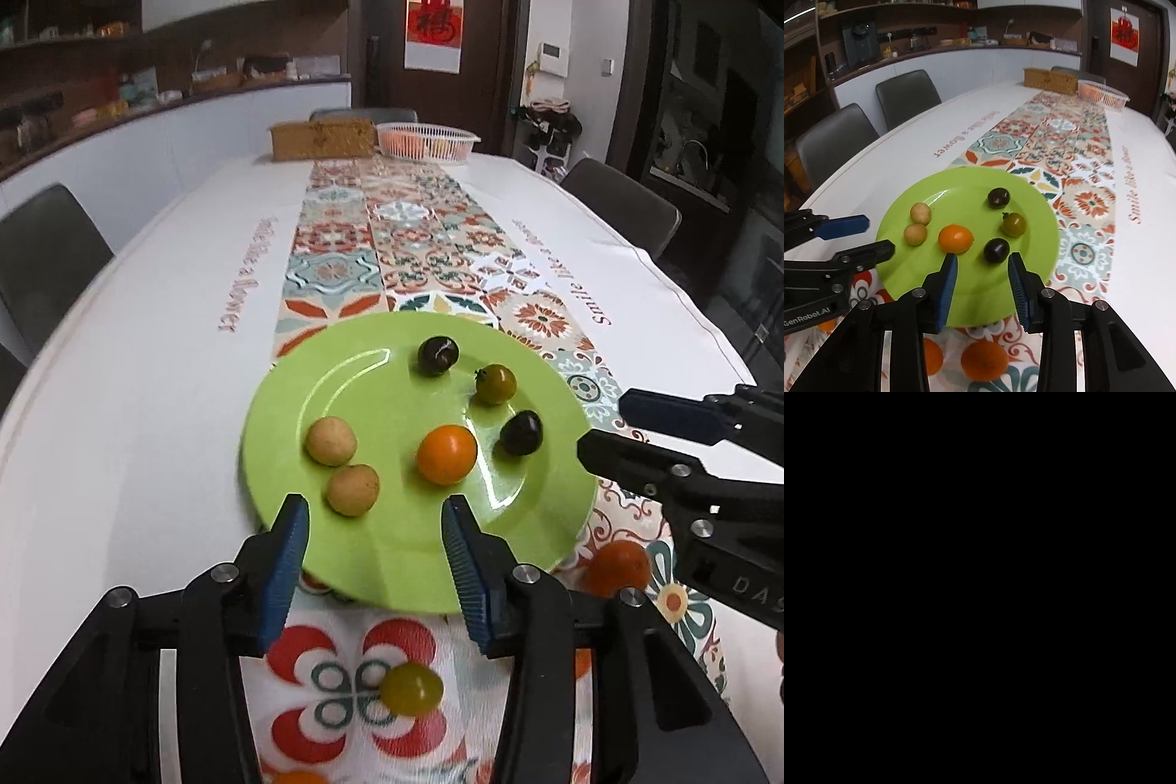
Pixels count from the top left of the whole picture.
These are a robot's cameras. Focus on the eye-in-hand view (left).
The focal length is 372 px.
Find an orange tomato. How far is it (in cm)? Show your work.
Location: (445, 455)
Endpoints: (432, 483), (461, 427)
Apparent span = sqrt((461 - 432)^2 + (483 - 427)^2) = 63 px
Real span ≈ 3.6 cm
Depth = focal length * real span / apparent span = 372 * 3.6 / 63 = 21.3 cm
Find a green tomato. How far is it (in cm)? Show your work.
Location: (495, 384)
Endpoints: (495, 363), (495, 406)
Apparent span = 406 - 363 = 43 px
Real span ≈ 2.9 cm
Depth = focal length * real span / apparent span = 372 * 2.9 / 43 = 25.1 cm
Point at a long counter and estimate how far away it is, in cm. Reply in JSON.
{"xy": [188, 135], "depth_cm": 129.6}
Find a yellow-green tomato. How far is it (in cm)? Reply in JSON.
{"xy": [412, 689], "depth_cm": 12.6}
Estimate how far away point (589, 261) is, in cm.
43.8
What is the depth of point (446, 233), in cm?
45.2
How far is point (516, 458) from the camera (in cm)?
22.3
